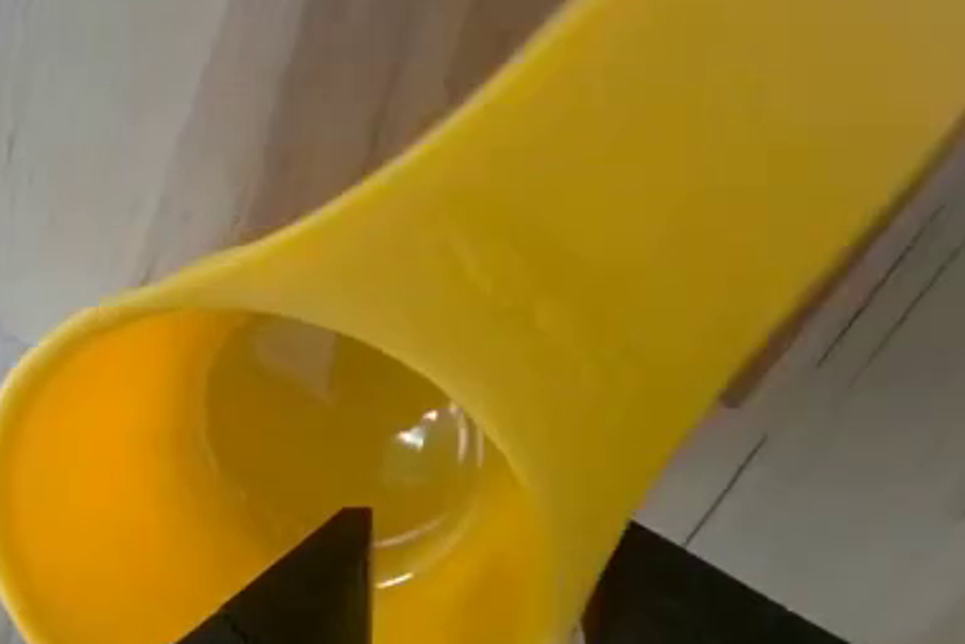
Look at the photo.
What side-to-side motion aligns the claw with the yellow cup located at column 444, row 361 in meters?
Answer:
0.007m to the left
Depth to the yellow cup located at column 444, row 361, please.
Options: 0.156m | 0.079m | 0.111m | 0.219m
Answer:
0.079m
